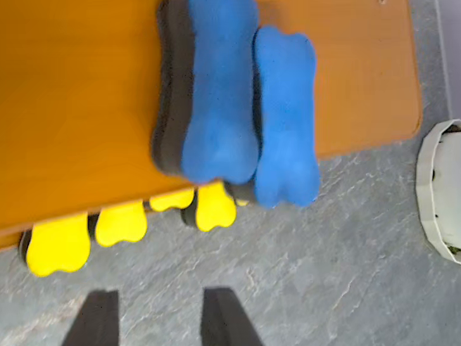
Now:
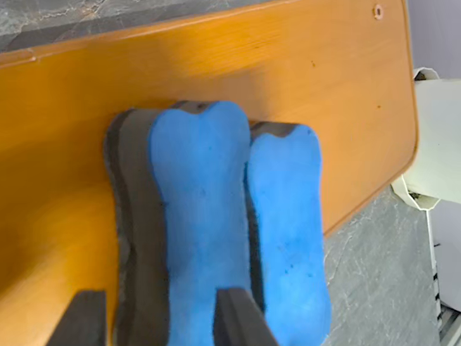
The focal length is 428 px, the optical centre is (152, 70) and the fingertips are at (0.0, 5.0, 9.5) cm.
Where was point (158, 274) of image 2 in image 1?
[186, 81]
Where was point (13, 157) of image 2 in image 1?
out of view
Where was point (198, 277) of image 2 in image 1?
[214, 92]
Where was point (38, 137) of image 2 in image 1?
out of view
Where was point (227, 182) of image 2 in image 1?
[240, 40]
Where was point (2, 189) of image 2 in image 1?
[94, 11]
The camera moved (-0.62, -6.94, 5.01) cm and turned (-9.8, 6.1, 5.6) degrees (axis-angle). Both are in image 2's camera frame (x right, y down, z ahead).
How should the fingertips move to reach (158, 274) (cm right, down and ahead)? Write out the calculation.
Same point in image 1: (186, 81)
Lens distortion: small
Without the rotation = (186, 81) rotated by (9.8, -6.1, -5.6) degrees = (138, 6)
Shift in y = 6 - 274 = -268 px
Pixels from centre = 6 - 70 = -64 px
Depth = (focal length * move down - pixels from centre * move ahead) / shift = (428 * (-6.94) - (-64) * 5.01) / (-268) = (-2970.32 - (-320.64)) / (-268) = -2649.68 / (-268) = 9.9 cm
Right of the camera ≈ 0.1 cm
Down from the camera ≈ 4.4 cm
Offset = (right, down, depth) - fingertips = (0.1, 4.4, 9.9) - (0.0, 5.0, 9.5) = (0.1, -0.6, 0.4) cm
Between the fingers? maybe
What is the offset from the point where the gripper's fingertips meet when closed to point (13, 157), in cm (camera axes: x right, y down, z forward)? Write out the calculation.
Same point in image 1: out of view, so can't triangulate
Depth ≈ 10.0 cm
Right of the camera = (x - centre x) * depth / focal length = (13 - 152) * 10.0 / 428 = -3.2 cm
Down from the camera = (y - centre y) * depth / focal length = (157 - 70) * 10.0 / 428 = 2.0 cm
Offset = (right, down, depth) - fingertips = (-3.2, 2.0, 10.0) - (0.0, 5.0, 9.5) = (-3.2, -3.0, 0.5) cm
Between the fingers? no
